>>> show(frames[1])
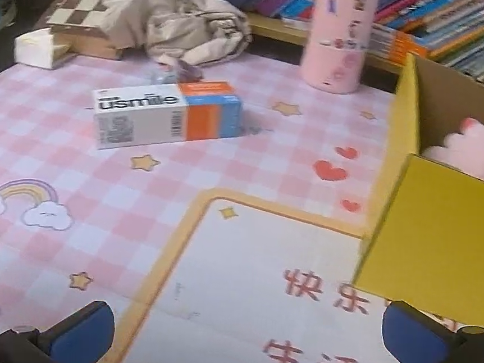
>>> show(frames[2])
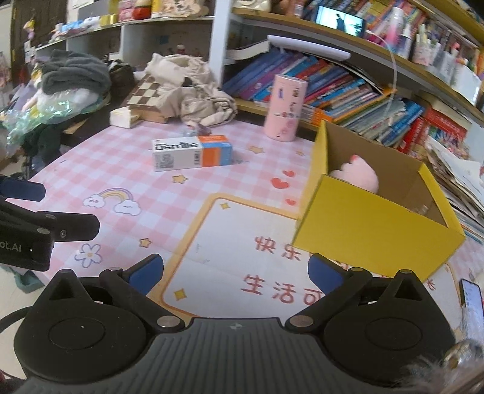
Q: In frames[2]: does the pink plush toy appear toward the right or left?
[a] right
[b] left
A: [a] right
